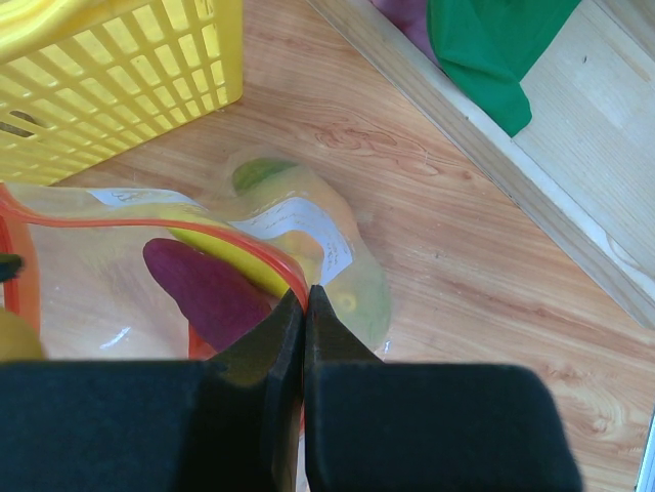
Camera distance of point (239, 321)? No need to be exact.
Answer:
Close to 25cm.
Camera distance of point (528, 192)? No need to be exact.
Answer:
Close to 38cm.
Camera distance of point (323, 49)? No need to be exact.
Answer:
Close to 40cm.
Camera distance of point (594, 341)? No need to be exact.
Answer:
Close to 41cm.
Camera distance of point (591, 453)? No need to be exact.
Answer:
Close to 41cm.
